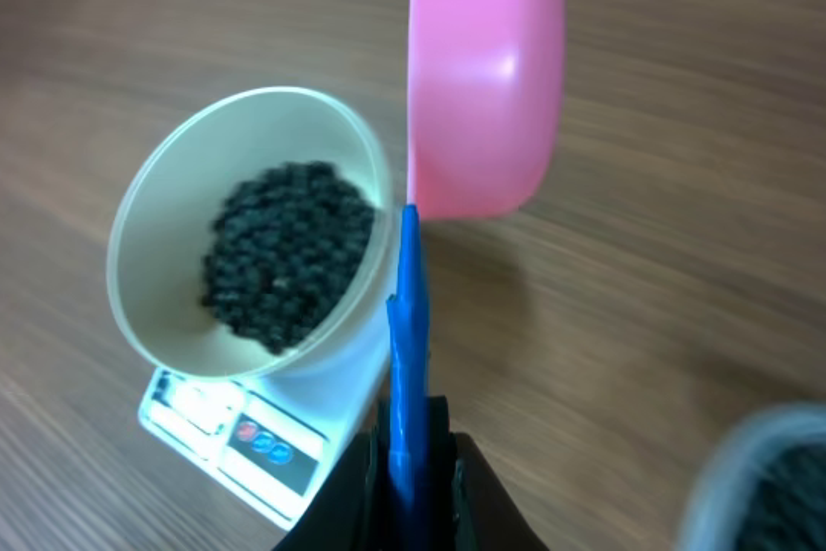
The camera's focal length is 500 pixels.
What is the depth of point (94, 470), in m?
0.365
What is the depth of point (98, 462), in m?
0.366
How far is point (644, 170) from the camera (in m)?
0.311
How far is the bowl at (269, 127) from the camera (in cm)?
29.2
